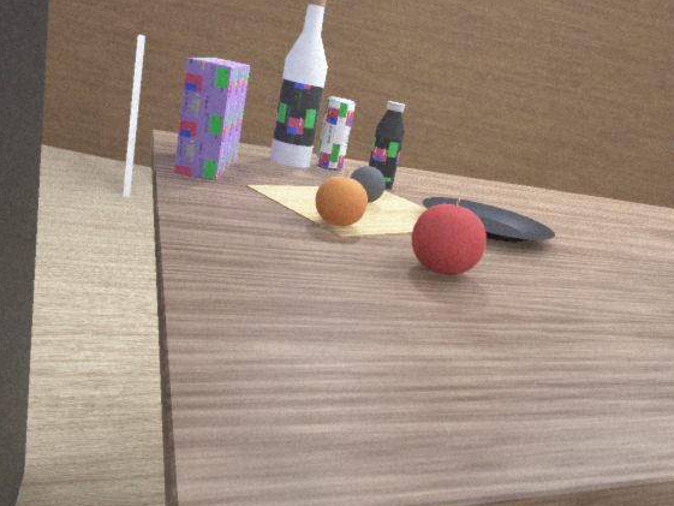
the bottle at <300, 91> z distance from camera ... 1.032 m
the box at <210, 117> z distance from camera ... 0.823 m
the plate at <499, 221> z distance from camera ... 0.940 m
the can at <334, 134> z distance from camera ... 1.092 m
